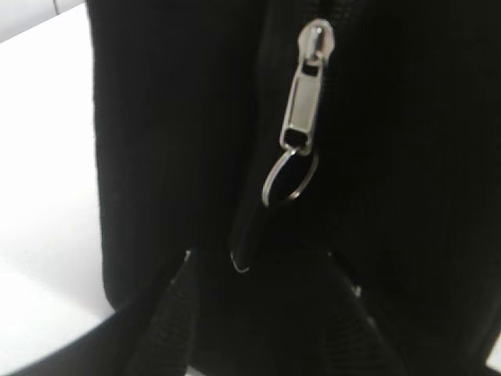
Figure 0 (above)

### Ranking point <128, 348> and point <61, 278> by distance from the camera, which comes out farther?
Point <61, 278>

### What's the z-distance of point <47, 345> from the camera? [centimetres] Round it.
17 centimeters

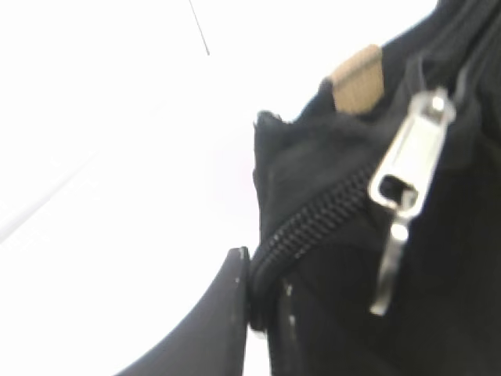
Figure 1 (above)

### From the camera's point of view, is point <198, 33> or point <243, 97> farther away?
Point <198, 33>

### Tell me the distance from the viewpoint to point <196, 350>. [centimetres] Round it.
7 centimeters

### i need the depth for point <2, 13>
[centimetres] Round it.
38 centimeters

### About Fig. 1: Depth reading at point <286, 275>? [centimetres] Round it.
10 centimeters

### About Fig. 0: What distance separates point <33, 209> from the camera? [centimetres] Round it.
23 centimeters

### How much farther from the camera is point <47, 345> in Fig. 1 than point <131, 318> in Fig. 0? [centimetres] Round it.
14 centimeters

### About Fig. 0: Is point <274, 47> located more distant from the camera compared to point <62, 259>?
Nope

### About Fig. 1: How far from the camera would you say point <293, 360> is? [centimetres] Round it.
6 centimeters

